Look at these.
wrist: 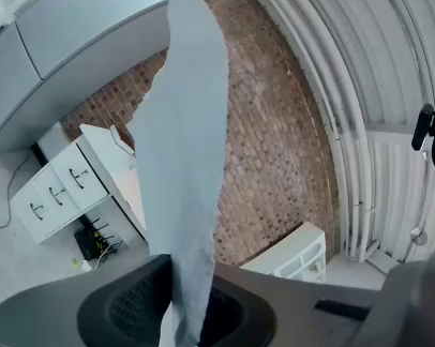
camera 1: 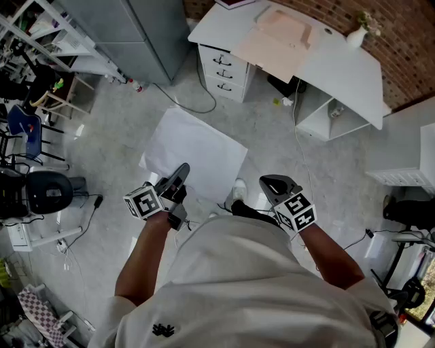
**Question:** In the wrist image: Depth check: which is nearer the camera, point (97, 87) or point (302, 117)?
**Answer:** point (97, 87)

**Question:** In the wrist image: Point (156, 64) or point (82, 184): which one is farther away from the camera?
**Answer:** point (156, 64)

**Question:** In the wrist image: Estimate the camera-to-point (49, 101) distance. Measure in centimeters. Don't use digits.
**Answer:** sixty centimetres

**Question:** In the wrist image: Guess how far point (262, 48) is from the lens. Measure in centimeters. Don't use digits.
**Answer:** one hundred forty-five centimetres

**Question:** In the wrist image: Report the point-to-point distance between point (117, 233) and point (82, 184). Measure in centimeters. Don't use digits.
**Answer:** eighty-three centimetres

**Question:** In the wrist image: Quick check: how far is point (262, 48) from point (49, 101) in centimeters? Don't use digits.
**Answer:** one hundred eighty-seven centimetres

